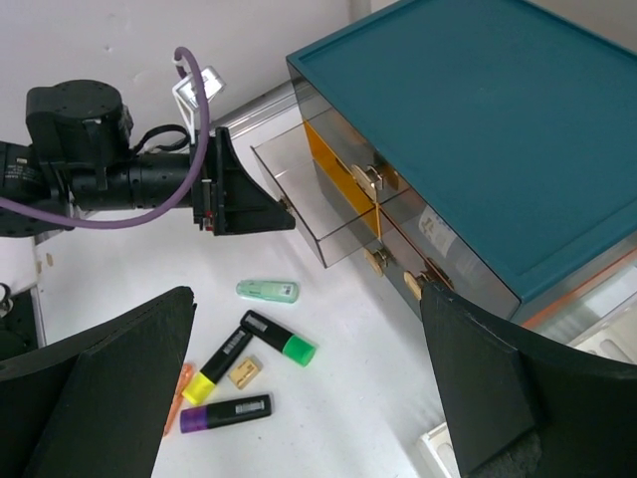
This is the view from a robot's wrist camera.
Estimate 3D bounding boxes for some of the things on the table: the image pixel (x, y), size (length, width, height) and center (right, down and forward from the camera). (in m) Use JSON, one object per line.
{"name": "green black marker", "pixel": [292, 346], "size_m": [0.103, 0.027, 0.016], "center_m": [-0.050, 0.121, 0.485]}

